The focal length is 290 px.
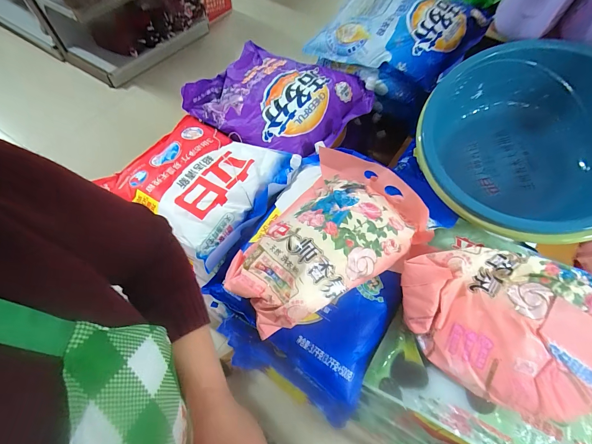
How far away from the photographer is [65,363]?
165 millimetres

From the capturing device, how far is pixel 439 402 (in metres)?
0.458

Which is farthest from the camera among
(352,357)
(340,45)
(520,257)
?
(340,45)

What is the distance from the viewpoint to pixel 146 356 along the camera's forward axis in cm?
21.2

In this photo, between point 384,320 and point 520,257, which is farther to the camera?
point 384,320

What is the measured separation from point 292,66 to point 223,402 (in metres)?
0.859

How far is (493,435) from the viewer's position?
42.9cm

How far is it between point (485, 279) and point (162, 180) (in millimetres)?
673

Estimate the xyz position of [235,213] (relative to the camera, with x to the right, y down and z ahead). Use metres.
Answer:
(-0.136, -0.020, 0.662)

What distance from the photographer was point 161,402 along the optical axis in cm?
21.2

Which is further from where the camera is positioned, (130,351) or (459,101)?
(459,101)

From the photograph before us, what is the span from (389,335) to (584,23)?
0.698 m

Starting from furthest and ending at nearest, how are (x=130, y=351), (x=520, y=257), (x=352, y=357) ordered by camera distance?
(x=352, y=357) → (x=520, y=257) → (x=130, y=351)

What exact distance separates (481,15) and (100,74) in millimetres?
2174

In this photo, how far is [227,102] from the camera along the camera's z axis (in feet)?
2.661

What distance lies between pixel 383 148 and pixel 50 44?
2.375 m

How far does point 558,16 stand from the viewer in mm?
575

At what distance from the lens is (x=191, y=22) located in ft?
6.655

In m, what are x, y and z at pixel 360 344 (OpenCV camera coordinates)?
(0.109, 0.207, 0.493)

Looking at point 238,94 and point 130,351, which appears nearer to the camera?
point 130,351

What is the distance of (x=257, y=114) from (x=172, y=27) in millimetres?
1857

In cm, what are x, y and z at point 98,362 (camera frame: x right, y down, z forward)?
(-12.3, 8.7, 18.1)

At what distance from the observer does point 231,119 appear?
803mm
